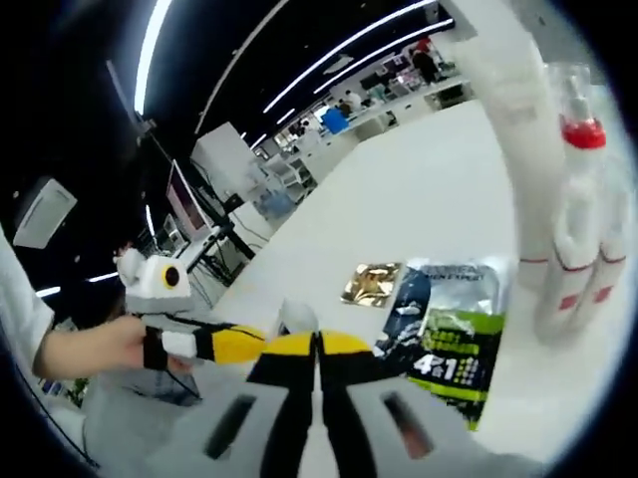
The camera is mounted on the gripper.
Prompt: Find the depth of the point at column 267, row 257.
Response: The camera is 0.519 meters from the point at column 267, row 257.

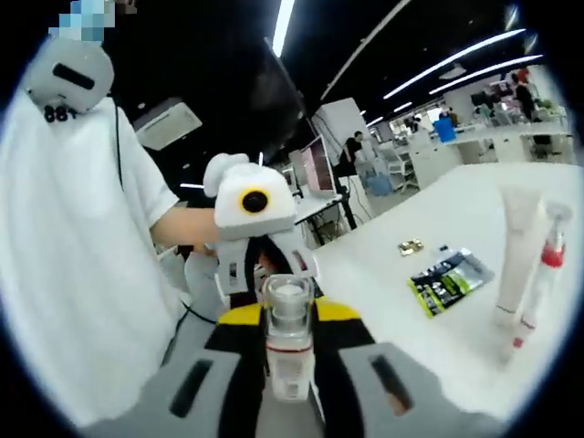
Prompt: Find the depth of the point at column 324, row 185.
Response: The camera is 0.773 meters from the point at column 324, row 185.

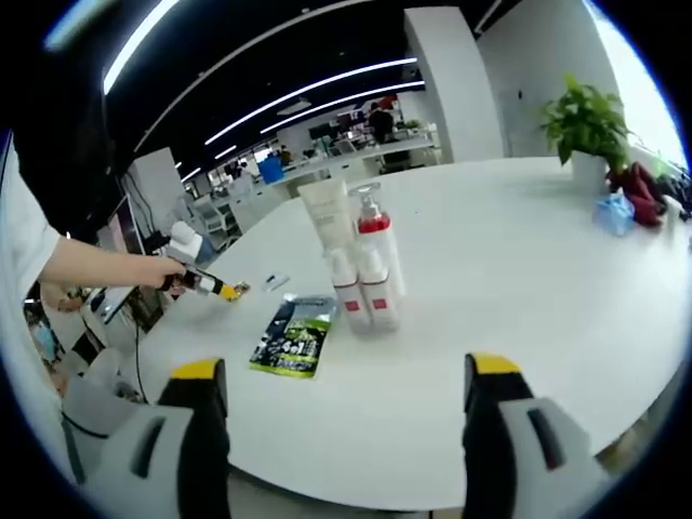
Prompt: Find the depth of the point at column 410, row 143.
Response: The camera is 2.455 meters from the point at column 410, row 143.

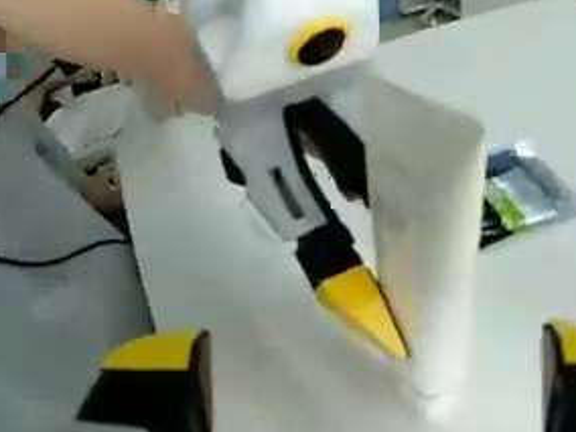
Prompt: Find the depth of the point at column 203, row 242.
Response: The camera is 0.395 meters from the point at column 203, row 242.

